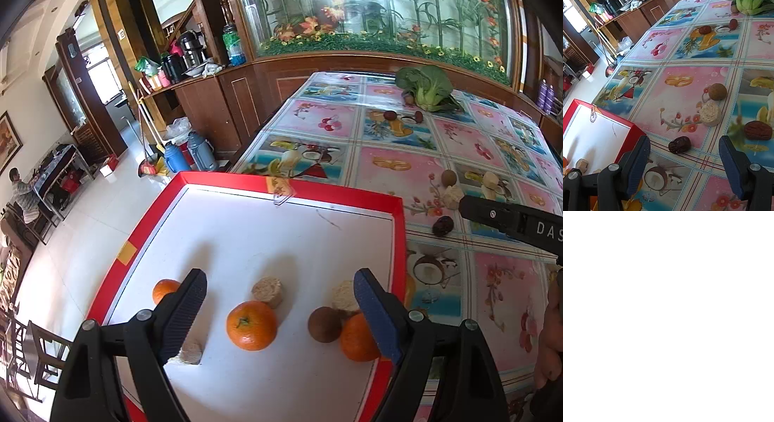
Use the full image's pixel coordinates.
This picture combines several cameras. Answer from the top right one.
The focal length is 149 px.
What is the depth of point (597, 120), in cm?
25.3
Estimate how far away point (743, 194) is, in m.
0.060
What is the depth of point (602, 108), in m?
0.280
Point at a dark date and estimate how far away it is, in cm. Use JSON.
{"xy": [679, 144], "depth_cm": 15.7}
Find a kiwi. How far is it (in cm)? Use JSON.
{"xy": [717, 92], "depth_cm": 17.6}
